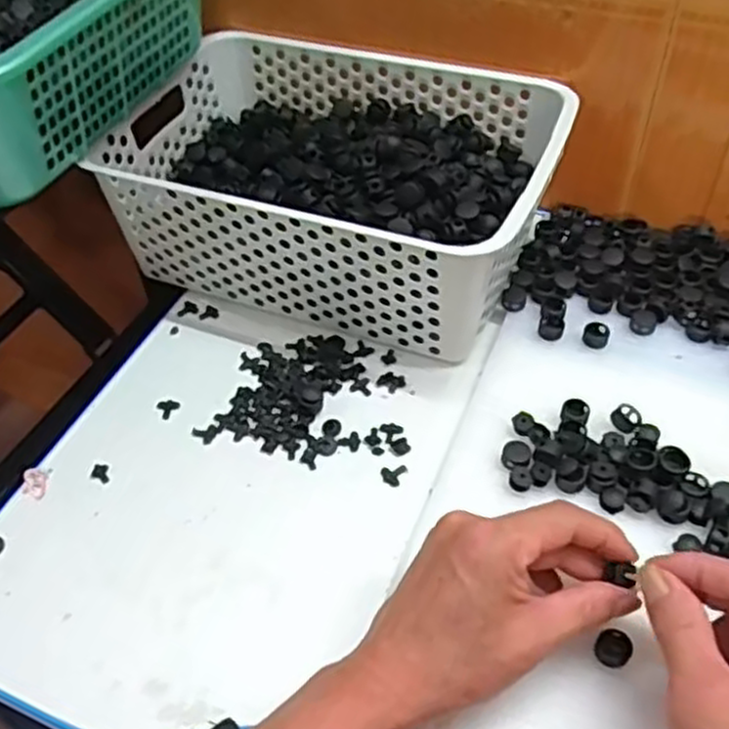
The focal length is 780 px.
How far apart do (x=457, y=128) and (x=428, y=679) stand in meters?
0.417

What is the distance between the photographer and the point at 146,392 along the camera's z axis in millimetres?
527

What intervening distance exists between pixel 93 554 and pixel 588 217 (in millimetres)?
438

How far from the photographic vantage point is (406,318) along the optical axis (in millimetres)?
507

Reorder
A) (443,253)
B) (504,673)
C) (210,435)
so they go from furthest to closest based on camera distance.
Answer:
1. (210,435)
2. (443,253)
3. (504,673)

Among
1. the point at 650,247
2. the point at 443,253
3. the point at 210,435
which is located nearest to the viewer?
the point at 443,253

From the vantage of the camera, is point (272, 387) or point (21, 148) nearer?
point (21, 148)

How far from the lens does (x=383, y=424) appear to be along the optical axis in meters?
0.502

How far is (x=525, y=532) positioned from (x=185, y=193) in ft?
1.016

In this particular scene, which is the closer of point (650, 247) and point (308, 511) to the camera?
point (308, 511)

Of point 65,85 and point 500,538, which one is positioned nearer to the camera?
point 500,538

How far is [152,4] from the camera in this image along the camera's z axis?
52.3cm

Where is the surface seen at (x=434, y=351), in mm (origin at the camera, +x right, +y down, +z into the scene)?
(47, -9, 527)

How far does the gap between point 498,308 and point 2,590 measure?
1.187 feet

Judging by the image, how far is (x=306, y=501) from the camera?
0.470 m

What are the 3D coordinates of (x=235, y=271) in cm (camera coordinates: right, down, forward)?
(-9.1, -6.6, 55.0)

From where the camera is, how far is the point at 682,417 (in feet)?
1.583

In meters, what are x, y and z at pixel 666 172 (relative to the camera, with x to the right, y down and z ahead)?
(0.226, -0.144, 0.584)

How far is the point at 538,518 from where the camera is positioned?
354mm

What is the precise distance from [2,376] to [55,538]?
3.420 ft

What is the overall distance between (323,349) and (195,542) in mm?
163

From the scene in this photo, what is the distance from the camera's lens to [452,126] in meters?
0.605

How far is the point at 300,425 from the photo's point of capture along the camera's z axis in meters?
0.501
